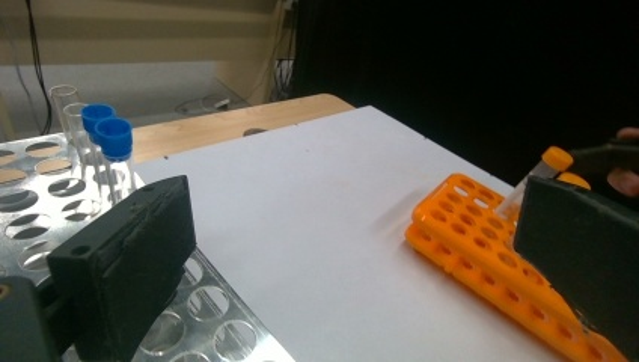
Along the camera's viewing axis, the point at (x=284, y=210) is 33.8 centimeters out.
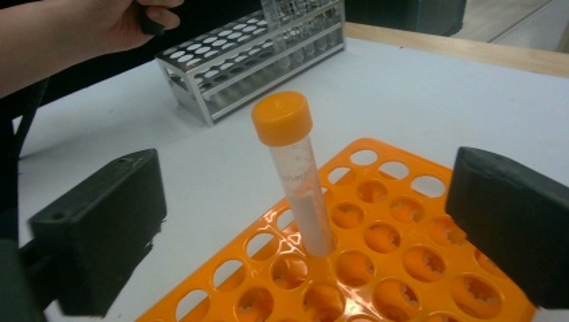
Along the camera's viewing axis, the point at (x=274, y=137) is 10.2 centimeters out.
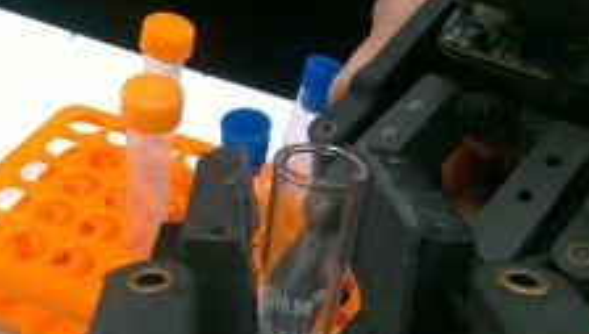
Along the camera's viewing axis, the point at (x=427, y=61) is 15.3 centimeters out.
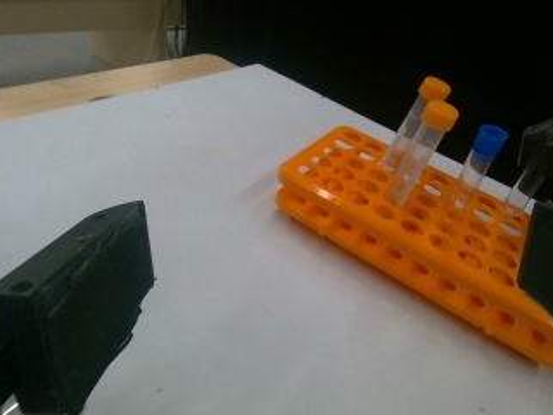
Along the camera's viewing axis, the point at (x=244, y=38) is 142.3 centimeters out.
